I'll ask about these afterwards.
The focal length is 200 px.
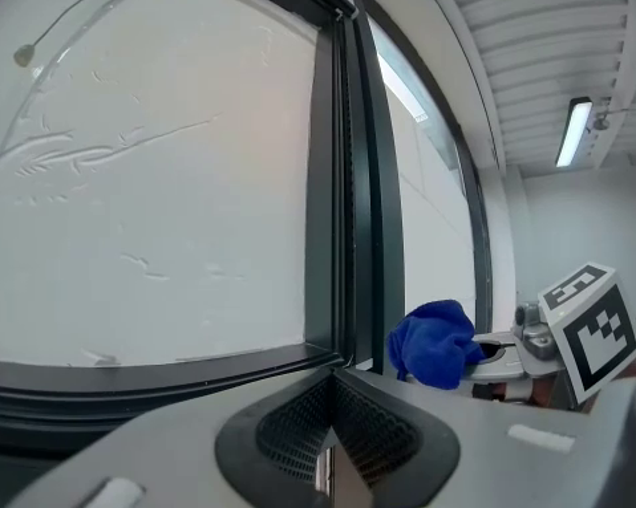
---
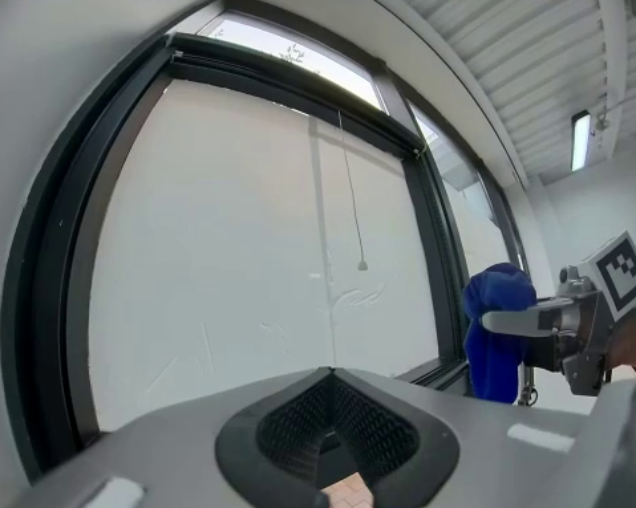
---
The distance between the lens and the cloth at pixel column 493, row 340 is 157 mm.
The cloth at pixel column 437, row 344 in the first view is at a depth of 128 mm.
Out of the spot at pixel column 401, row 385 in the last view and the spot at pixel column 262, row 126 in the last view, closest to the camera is the spot at pixel column 401, row 385 in the last view.
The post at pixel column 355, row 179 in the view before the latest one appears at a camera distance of 250 mm.
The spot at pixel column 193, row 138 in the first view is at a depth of 200 mm.
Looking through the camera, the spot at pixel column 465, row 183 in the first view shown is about 1604 mm away.
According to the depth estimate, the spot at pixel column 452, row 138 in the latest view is 1494 mm from the camera.
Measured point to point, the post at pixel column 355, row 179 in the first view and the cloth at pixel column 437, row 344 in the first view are 209 mm apart.
